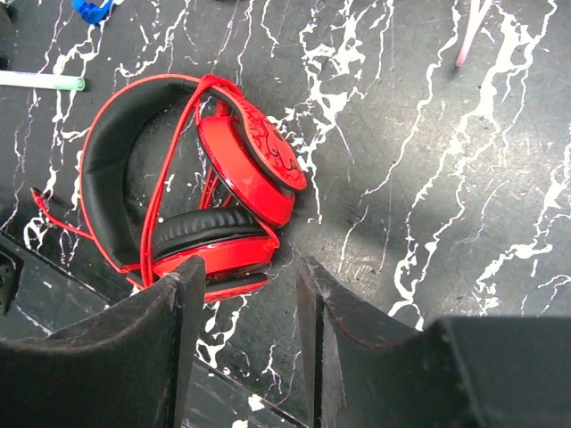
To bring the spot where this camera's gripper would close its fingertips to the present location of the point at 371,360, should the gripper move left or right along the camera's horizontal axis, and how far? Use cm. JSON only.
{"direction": "right", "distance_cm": 2.6}

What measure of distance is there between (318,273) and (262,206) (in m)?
0.113

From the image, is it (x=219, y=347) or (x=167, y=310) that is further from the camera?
(x=219, y=347)

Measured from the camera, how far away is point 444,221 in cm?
26.9

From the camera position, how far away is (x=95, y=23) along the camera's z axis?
1.107 feet

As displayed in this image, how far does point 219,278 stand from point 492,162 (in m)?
0.193

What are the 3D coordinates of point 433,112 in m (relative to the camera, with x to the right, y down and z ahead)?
(0.099, -0.068, 0.265)

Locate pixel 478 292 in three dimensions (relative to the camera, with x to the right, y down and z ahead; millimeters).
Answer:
(131, 54, 267)

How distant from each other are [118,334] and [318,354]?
0.168ft

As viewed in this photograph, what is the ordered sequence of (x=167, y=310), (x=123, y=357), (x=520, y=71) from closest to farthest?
(x=123, y=357) < (x=167, y=310) < (x=520, y=71)

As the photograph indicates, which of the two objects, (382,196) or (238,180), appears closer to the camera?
(238,180)

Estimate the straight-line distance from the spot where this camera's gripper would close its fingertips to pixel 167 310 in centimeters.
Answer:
5.6

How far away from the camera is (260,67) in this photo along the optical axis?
0.297 meters

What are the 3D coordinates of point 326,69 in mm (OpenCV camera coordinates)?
(30, -105, 283)

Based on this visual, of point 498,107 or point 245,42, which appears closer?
point 498,107

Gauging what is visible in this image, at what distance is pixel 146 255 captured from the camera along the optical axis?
252 millimetres

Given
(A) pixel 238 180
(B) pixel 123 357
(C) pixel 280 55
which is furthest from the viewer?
(C) pixel 280 55

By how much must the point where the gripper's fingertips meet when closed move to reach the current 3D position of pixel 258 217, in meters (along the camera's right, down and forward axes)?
(-0.002, -0.017, 0.085)

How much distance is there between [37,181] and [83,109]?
9.2 cm

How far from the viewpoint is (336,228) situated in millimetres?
292

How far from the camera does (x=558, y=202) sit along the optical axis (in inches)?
9.81

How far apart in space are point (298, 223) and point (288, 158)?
6.9 cm

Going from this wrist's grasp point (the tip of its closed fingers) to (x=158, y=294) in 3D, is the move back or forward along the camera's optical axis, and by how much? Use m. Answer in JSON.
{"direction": "back", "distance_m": 0.050}

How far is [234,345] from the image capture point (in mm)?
326

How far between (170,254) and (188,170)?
106mm

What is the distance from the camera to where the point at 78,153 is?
35.6 cm

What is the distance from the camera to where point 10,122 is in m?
0.378
